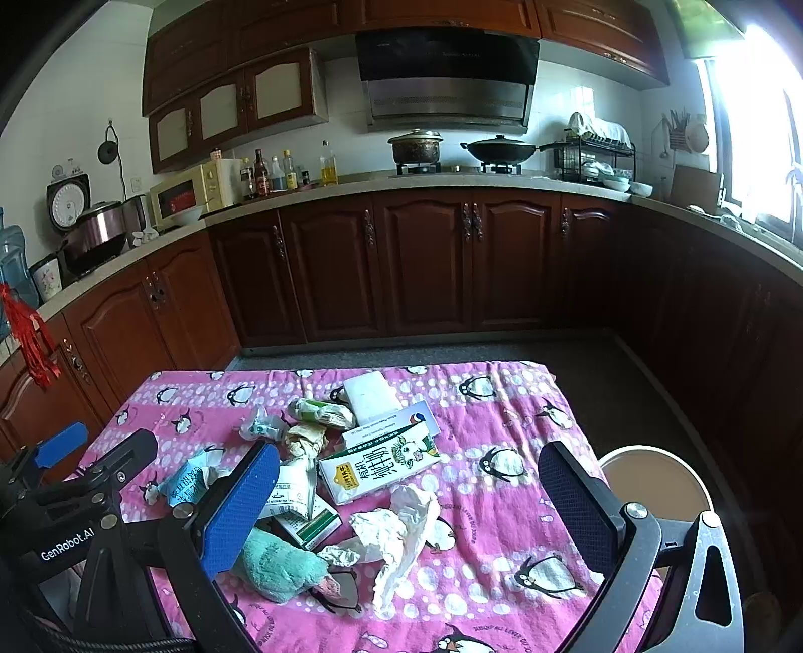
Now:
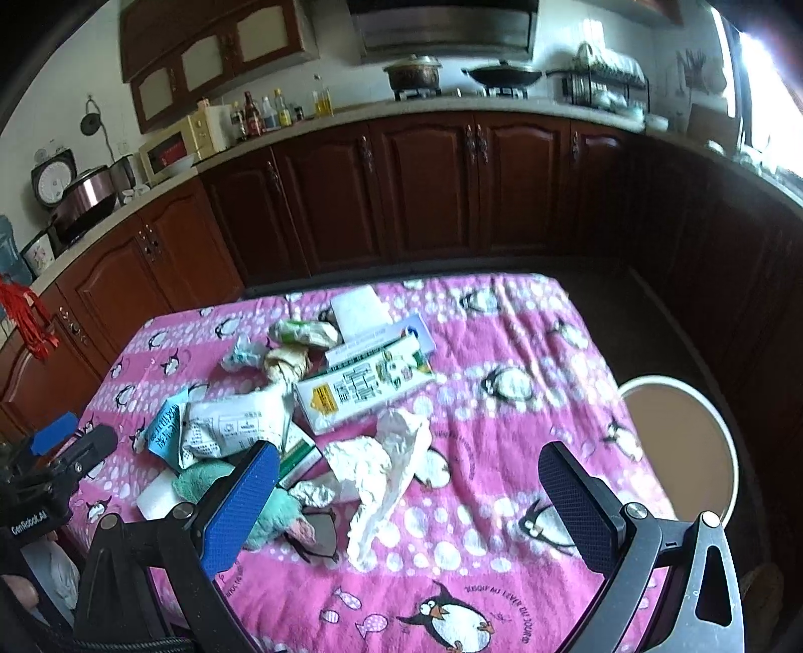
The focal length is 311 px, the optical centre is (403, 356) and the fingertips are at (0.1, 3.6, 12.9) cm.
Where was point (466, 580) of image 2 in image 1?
[474, 622]
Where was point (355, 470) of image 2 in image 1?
[377, 537]
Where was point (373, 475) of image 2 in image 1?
[392, 541]
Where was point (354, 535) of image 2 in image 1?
[378, 590]
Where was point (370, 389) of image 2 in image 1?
[386, 468]
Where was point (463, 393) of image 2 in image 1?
[464, 471]
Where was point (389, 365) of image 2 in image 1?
[403, 448]
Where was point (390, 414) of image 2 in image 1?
[403, 489]
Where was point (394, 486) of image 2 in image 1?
[409, 549]
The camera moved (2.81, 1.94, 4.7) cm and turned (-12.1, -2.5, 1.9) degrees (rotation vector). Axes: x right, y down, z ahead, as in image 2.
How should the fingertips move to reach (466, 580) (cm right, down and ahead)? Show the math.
In image 1: (474, 622)
Lens distortion: too large to triangulate
Estimated depth ≈ 16.2 cm
Right of the camera ≈ 4.2 cm
Down from the camera ≈ 14.7 cm
From the fingertips = (right, down, depth) − fingertips = (4.2, 14.7, 16.2) − (0.1, 3.6, 12.9) = (4.1, 11.1, 3.3) cm
Between the fingers? no
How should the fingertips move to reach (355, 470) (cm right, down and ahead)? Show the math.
In image 1: (377, 537)
Lens distortion: noticeable, but triangulation still works here
Corrected for the turn = (377, 537) rotated by (12.1, 2.5, -1.9) degrees = (397, 458)
Shift in x = 397 − 355 = 42 px
Pixels from centre = 397 − 403 = -6 px
Depth = (focal length × move right − pixels from centre × move ahead) ÷ shift = (311 × 2.81 − (-6) × 4.7) ÷ 42 = (873.91 − (-28.2)) ÷ 42 = 902.11 ÷ 42 = 21.5 cm
Right of the camera ≈ -3.5 cm
Down from the camera ≈ 8.4 cm
From the fingertips = (right, down, depth) − fingertips = (-3.5, 8.4, 21.5) − (0.1, 3.6, 12.9) = (-3.6, 4.8, 8.6) cm
Between the fingers? no
